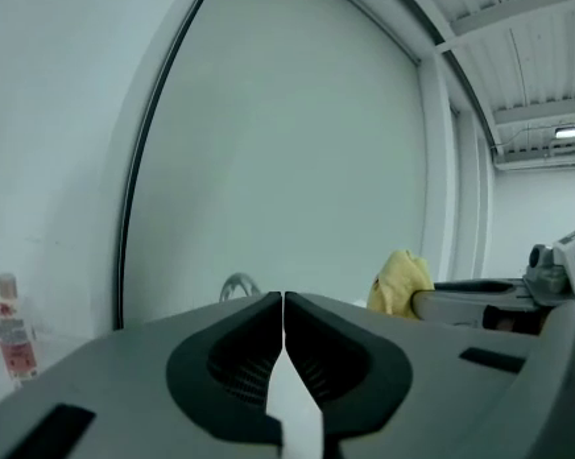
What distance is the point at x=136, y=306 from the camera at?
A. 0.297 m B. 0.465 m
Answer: B
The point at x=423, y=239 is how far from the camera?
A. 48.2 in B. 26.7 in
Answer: A
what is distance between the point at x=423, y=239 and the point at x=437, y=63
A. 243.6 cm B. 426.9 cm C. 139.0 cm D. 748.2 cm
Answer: C
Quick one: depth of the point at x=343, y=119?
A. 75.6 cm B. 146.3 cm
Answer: A
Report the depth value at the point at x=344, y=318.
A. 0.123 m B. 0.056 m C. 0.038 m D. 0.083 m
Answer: D
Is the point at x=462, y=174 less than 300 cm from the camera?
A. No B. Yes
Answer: B
